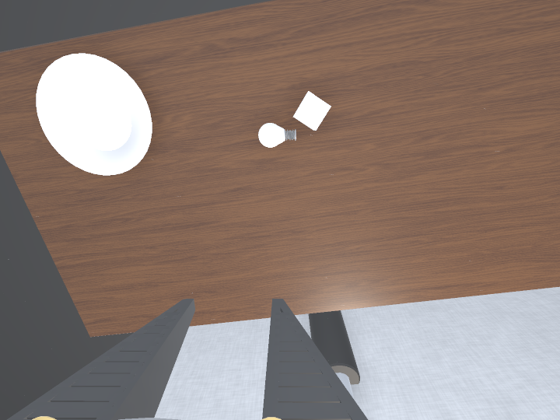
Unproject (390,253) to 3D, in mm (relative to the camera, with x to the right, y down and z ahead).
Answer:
(196, 76, 452)

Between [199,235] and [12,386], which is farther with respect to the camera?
[12,386]

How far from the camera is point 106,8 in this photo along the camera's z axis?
0.98 meters

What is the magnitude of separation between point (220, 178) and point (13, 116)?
32.5 centimetres

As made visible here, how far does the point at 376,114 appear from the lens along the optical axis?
0.38 m

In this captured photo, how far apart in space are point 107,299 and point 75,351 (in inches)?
60.21

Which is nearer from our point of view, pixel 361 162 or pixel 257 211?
pixel 361 162

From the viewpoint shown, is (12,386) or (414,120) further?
(12,386)

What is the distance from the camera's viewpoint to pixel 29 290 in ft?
4.61

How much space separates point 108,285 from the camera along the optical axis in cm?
48.6

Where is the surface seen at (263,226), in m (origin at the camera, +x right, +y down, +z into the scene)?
(-0.029, 0.029, 0.441)

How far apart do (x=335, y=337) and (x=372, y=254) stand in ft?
0.80

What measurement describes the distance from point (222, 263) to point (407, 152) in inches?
14.29

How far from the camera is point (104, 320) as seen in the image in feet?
1.68

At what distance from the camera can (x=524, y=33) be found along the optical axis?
345mm

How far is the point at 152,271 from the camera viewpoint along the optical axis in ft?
1.56

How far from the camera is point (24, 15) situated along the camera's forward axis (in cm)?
99.5
